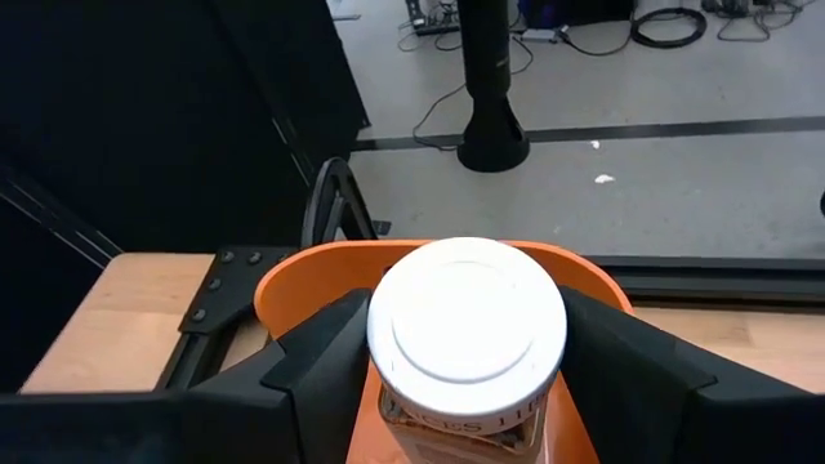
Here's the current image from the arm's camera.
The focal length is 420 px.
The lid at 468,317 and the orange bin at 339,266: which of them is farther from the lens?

the orange bin

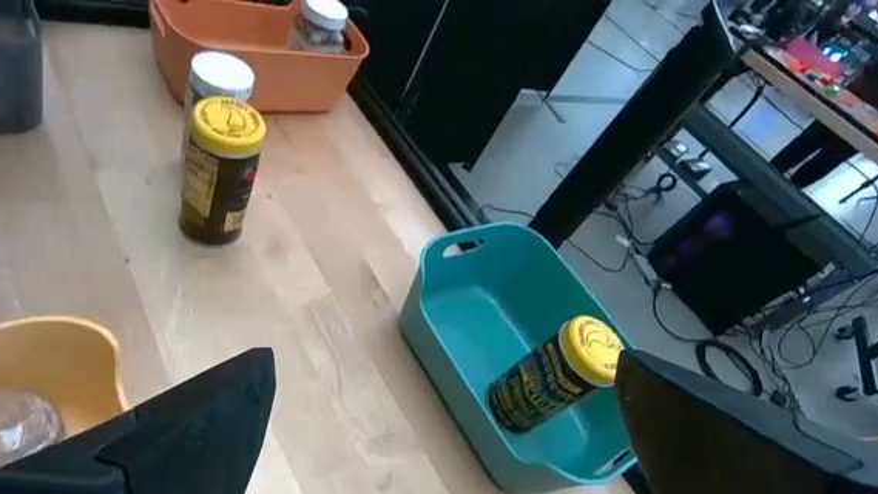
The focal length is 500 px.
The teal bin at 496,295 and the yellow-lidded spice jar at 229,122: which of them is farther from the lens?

the teal bin

